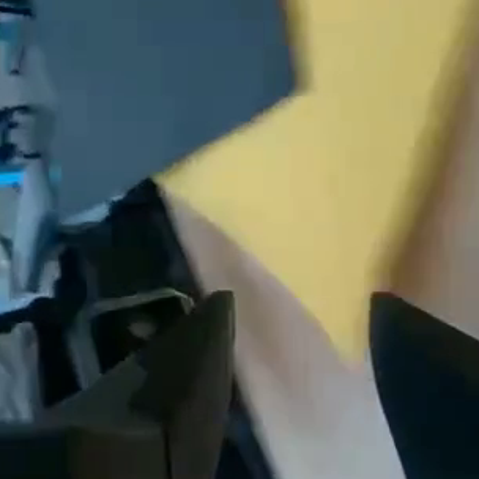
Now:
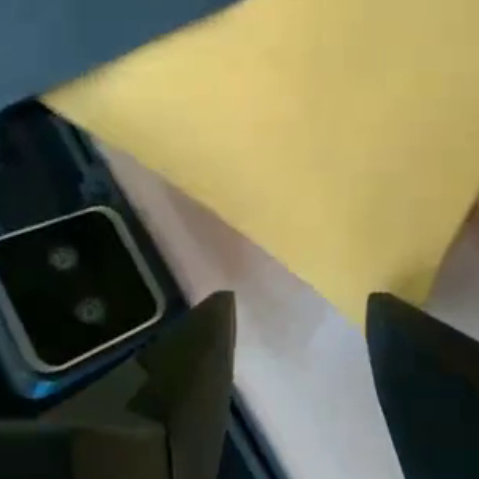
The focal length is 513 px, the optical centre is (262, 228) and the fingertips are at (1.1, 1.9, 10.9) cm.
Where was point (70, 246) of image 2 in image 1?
[149, 319]
